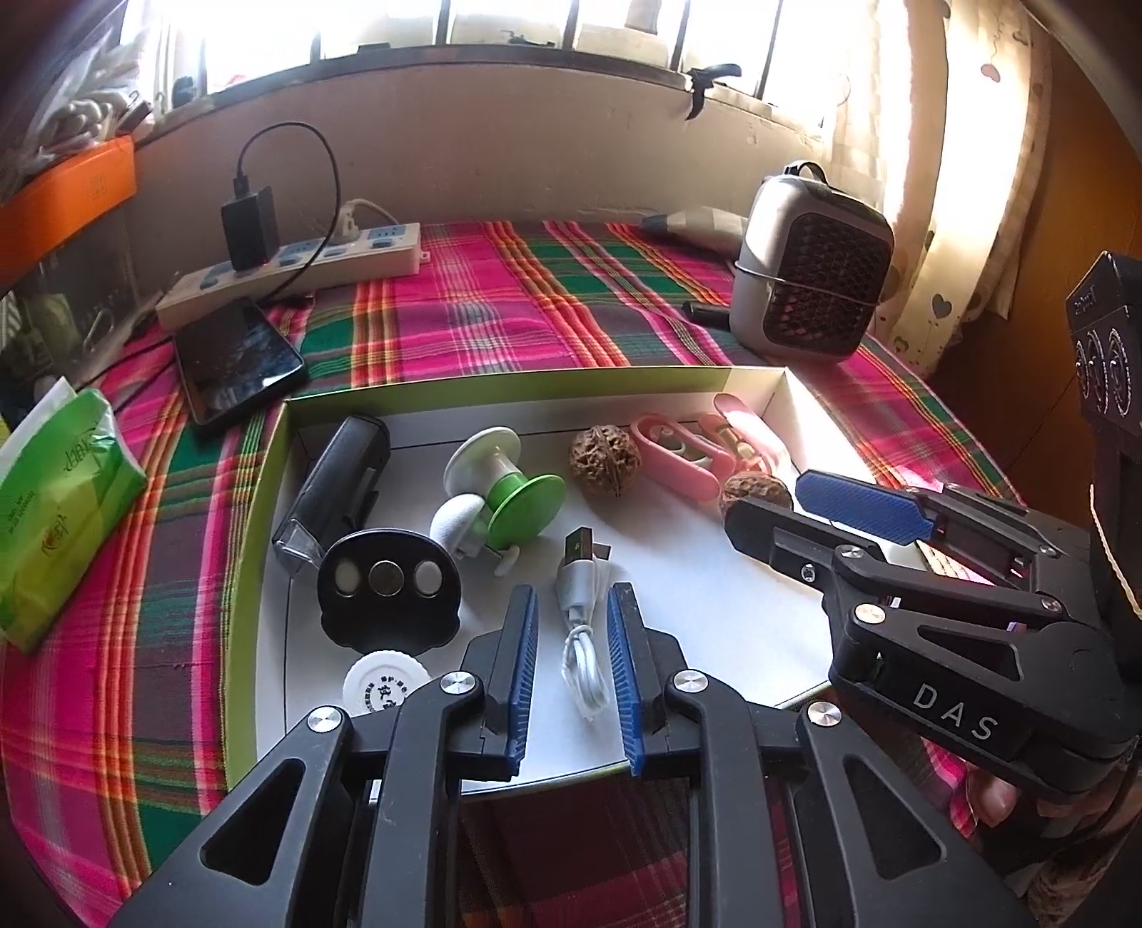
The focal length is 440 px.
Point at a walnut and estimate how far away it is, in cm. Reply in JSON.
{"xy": [604, 455], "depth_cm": 16.7}
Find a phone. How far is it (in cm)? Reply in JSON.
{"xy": [235, 362], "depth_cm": 20.6}
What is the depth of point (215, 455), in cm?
17.1
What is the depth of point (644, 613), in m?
0.151
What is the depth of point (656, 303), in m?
0.319
